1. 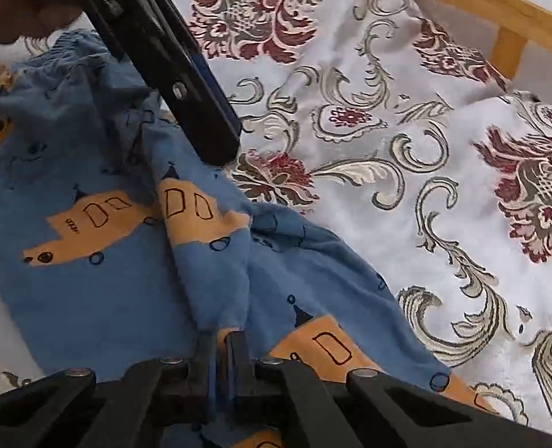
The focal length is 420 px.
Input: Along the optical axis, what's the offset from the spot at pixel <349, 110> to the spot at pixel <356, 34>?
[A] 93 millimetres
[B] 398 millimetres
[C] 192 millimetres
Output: [A]
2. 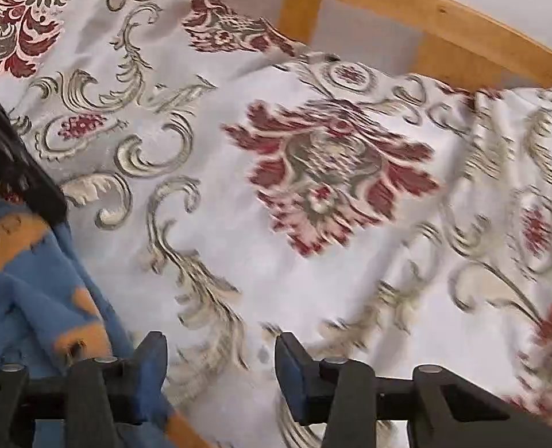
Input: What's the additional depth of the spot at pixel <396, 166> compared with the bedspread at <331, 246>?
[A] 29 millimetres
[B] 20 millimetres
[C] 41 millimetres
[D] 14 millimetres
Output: [C]
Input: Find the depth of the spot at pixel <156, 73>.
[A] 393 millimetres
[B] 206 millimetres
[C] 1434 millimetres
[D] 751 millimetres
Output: [A]
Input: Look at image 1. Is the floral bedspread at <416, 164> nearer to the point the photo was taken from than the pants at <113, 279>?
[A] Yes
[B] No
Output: [B]
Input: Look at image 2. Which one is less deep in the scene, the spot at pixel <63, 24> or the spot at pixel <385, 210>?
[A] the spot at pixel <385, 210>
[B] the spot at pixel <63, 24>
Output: [A]
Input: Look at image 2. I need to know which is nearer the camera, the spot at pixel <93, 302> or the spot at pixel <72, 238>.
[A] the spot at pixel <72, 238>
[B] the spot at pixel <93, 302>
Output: [B]
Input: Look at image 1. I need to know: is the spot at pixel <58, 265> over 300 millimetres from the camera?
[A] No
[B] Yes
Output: [A]
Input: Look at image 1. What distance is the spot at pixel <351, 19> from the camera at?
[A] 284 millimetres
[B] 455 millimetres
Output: [B]
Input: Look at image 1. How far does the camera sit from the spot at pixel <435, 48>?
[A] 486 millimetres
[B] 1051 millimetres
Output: [A]
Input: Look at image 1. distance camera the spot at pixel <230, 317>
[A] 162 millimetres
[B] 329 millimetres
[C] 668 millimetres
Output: [A]
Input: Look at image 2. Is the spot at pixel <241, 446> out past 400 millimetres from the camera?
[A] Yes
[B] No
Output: [B]
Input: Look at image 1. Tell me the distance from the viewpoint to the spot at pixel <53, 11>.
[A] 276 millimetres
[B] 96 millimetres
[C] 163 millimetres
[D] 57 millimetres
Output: [C]
